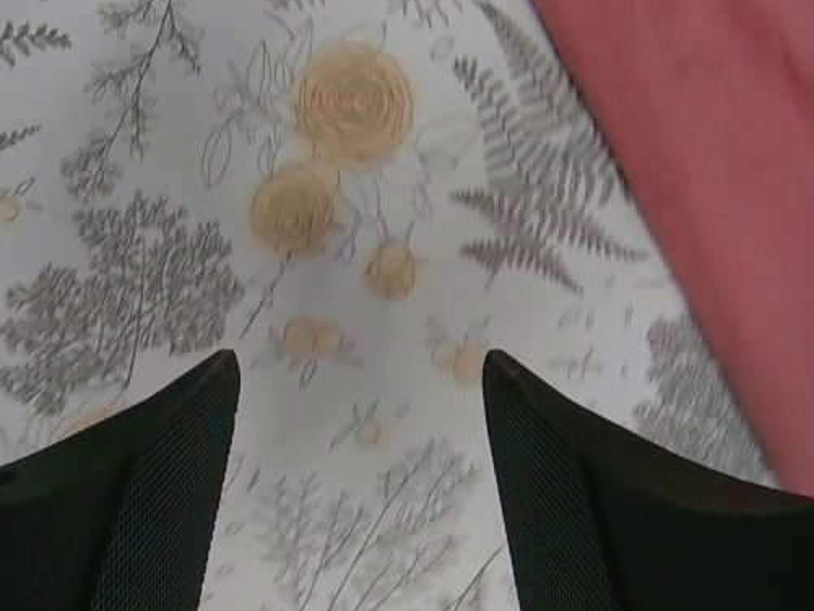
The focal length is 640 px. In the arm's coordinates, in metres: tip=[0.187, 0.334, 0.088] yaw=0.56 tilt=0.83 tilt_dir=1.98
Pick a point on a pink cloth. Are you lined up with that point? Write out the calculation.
Pink cloth: at (712, 15)
Going straight down, the gripper lands at: (328, 327)
Gap right in the image ~ 0.139 m
Gap up in the image ~ 0.110 m
Image right, in the arm's axes = (cos(yaw), sin(yaw)) = (cos(0.56), sin(0.56)) = (0.847, 0.531)
Image up, in the arm's axes = (-sin(yaw), cos(yaw)) = (-0.531, 0.847)
Move = gap right * image right + gap up * image up = 0.139 * (0.847, 0.531) + 0.110 * (-0.531, 0.847) = (0.059, 0.167) m
Target = tip + move = (0.187, 0.334) + (0.059, 0.167) = (0.246, 0.501) m
Distance to move = sqrt(0.059**2 + 0.167**2) = 0.177 m
Lined up (within 0.02 m)? 0.177 >= 0.02, so no
